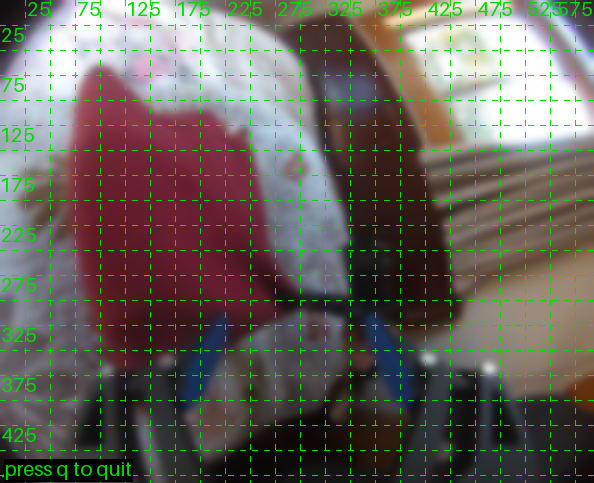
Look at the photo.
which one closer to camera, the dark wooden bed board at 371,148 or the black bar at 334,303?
the black bar

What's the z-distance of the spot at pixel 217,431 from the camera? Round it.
roughly 8 inches

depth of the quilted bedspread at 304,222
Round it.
roughly 18 inches

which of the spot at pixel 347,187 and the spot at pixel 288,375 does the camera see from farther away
the spot at pixel 347,187

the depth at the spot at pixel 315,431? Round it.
roughly 41 inches

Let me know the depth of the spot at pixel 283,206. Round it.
roughly 17 inches

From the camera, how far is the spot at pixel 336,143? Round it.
roughly 37 inches

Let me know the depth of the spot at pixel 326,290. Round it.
roughly 19 inches

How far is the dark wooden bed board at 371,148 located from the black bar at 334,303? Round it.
roughly 34 inches

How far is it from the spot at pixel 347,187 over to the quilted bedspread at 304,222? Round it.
roughly 23 inches

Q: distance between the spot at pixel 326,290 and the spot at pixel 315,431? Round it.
roughly 44 inches

